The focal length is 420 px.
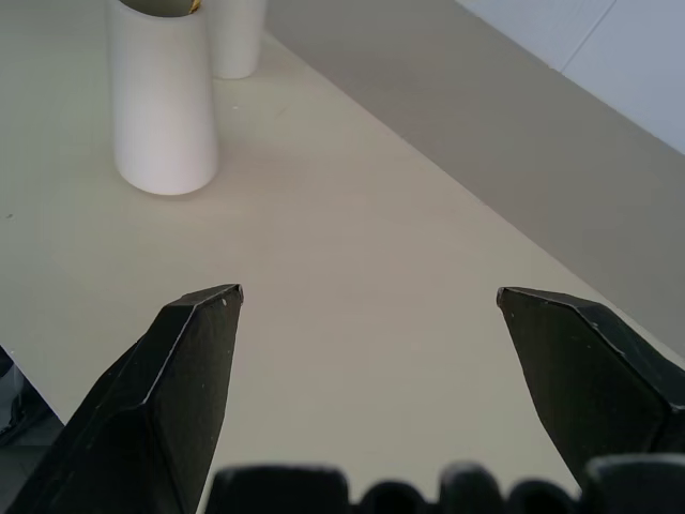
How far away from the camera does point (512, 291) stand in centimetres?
9.8

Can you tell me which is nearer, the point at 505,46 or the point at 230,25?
the point at 230,25

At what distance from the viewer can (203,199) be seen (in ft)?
1.12

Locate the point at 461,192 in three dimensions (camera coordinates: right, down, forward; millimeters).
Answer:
(129, -67, 439)

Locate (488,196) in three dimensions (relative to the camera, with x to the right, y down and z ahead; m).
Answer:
(0.160, -0.064, 0.448)

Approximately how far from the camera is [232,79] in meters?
0.44

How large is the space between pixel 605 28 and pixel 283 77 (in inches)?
18.98

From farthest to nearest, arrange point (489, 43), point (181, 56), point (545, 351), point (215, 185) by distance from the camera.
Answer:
point (489, 43) > point (215, 185) > point (181, 56) > point (545, 351)

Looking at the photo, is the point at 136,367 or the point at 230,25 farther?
the point at 230,25

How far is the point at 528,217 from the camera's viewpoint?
1.462 ft

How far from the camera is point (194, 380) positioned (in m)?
0.07

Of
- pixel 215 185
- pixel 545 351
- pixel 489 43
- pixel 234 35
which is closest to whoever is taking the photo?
pixel 545 351

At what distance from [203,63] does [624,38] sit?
616 millimetres

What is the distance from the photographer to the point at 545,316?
0.08 m

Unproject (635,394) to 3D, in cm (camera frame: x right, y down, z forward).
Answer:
(4.4, 2.0, 6.2)

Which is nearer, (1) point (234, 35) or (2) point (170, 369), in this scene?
(2) point (170, 369)

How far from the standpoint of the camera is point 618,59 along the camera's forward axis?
612mm

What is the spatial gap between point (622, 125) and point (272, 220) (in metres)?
0.58

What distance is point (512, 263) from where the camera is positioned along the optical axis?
399mm

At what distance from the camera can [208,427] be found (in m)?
0.08

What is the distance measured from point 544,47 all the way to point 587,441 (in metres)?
0.75

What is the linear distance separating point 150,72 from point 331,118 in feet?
0.73
